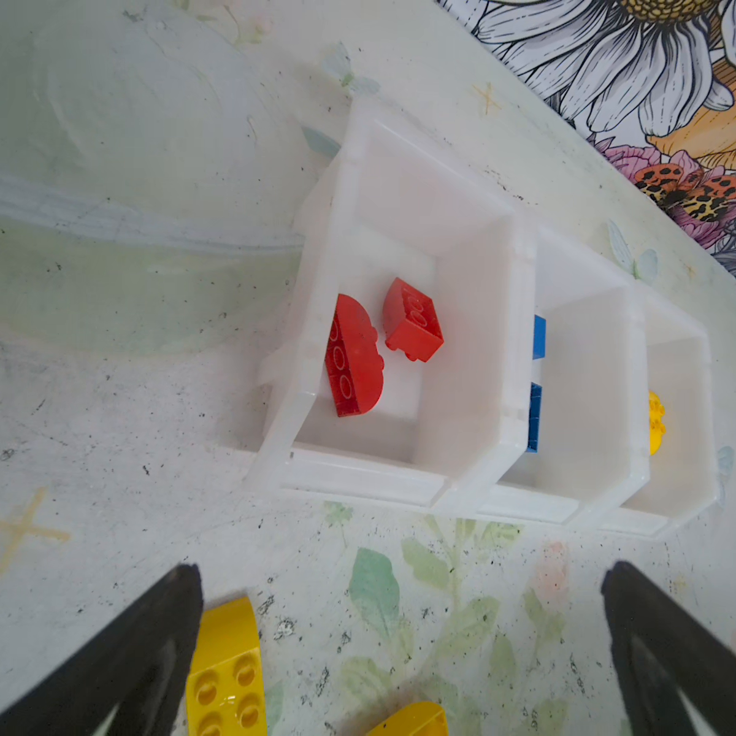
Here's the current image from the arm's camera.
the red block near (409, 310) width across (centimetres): 4.5
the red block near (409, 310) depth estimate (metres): 0.264
